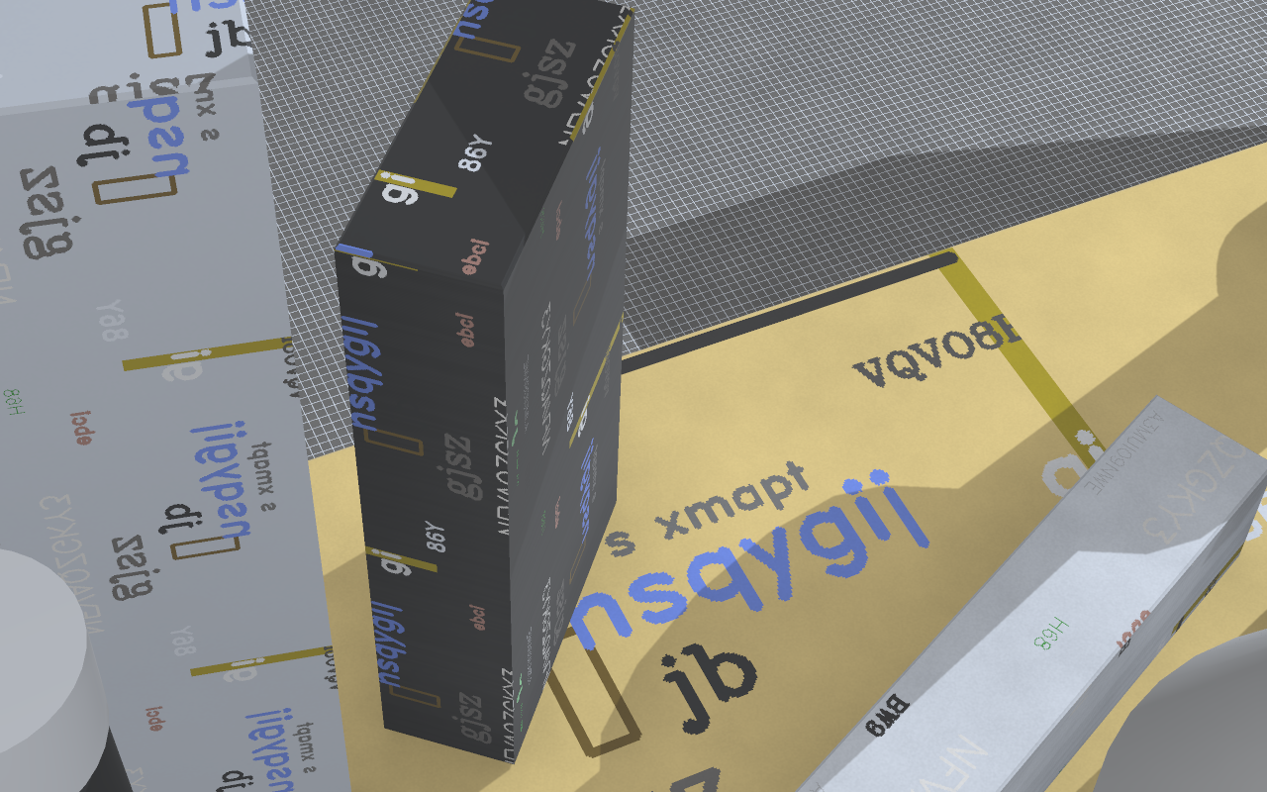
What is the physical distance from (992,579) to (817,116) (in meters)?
1.485

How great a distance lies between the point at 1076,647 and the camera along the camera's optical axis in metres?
0.569

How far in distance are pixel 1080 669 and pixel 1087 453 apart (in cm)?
11.6

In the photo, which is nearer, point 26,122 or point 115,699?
point 26,122

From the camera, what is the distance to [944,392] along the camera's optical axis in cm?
68.0

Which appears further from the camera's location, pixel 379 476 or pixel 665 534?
pixel 665 534

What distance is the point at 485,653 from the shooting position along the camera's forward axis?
1.820ft

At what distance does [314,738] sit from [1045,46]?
1743 mm

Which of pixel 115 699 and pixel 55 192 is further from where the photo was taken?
pixel 115 699

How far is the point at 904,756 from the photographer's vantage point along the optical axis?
547 millimetres

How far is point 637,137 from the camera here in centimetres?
201.0

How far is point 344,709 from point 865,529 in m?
0.157

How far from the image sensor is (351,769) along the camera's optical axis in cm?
59.0

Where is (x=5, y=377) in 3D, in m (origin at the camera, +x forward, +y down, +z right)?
(0.368, -0.003, -0.103)

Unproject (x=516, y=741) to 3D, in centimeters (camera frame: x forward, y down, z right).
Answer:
(58.6, 9.0, -3.1)

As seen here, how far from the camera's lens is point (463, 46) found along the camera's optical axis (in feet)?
1.631

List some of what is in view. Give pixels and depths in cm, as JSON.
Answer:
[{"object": "box", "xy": [490, 360], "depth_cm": 46.9}]

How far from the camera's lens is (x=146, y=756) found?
462 millimetres
